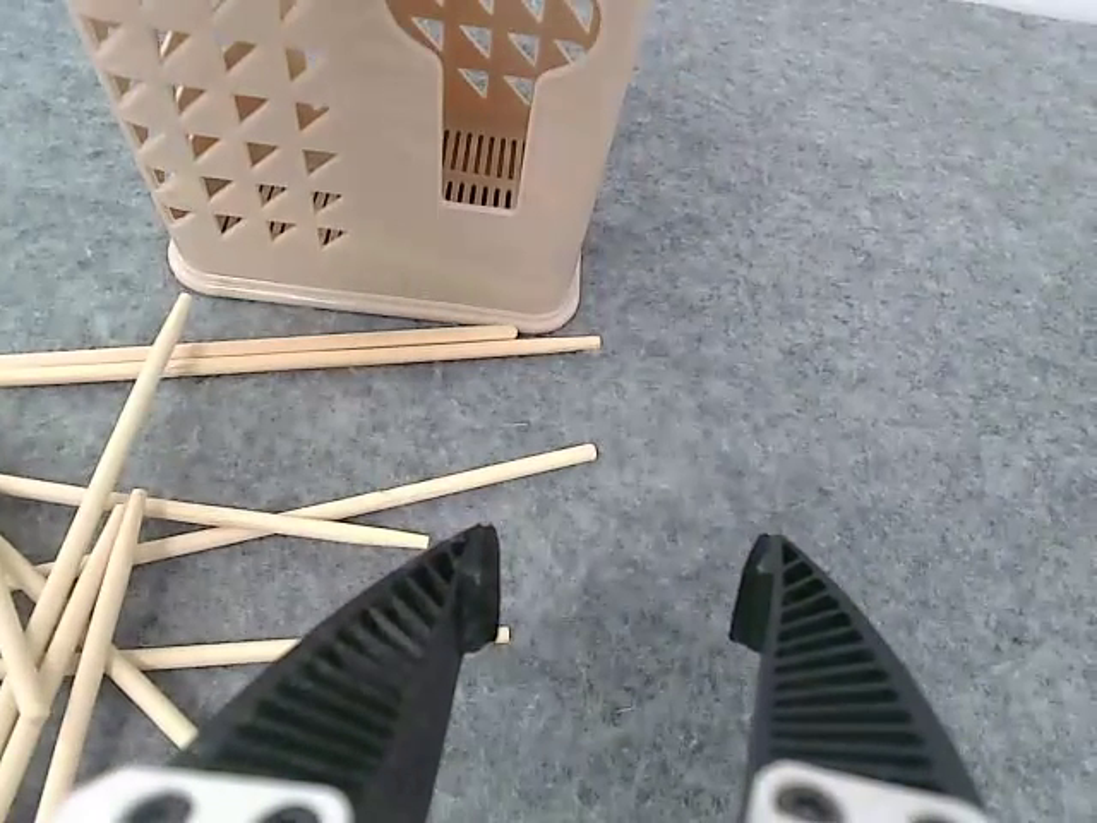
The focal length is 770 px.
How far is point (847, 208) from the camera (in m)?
0.336
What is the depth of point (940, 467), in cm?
27.5
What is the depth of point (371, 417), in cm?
25.1
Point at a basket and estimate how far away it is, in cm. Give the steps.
Location: (362, 155)
Edge pixels: (139, 166), (605, 166)
Size in the image = 605 - 139 = 466 px
Real size ≈ 13.4 cm
Depth = focal length * real size / size in the image = 770 * 13.4 / 466 = 22.1 cm
